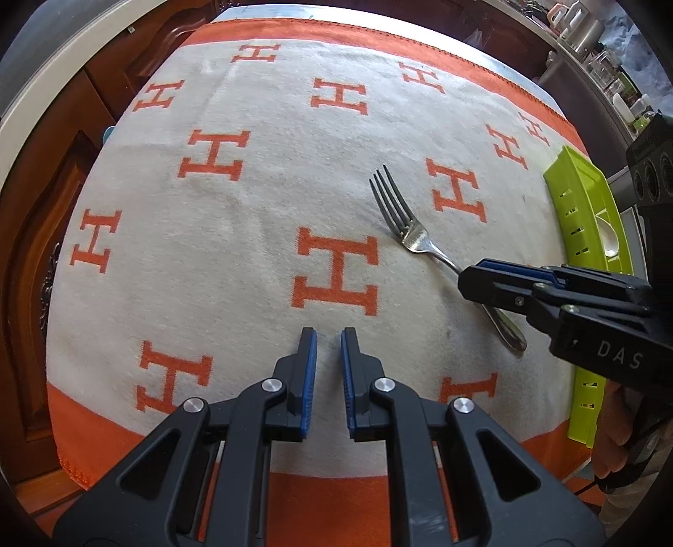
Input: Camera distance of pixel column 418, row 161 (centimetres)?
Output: It's about 16.9 centimetres away.
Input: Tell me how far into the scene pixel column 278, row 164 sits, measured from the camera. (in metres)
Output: Pixel column 278, row 164 sits about 0.154 metres away.
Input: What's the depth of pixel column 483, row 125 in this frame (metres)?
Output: It's roughly 0.198 metres from the lens.
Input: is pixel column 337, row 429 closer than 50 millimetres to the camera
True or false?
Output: False.
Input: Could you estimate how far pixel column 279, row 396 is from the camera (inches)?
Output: 3.0 inches, roughly.
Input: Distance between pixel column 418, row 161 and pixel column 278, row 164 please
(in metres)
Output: Just about 0.098 metres.
